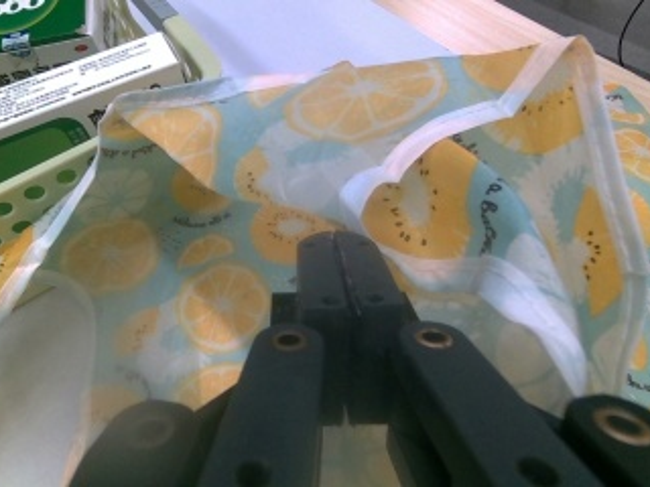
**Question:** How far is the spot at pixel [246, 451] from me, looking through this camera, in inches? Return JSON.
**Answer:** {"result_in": 1.9}

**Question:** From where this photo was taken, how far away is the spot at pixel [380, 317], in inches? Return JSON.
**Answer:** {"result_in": 3.1}

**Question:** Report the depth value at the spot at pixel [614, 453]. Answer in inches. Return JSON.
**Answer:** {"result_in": 2.1}

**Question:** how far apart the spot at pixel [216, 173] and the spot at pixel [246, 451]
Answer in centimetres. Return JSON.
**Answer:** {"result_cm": 11.5}

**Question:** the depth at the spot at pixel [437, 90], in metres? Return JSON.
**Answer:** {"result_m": 0.149}

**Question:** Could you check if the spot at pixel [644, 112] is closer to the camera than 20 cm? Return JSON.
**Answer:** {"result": false}

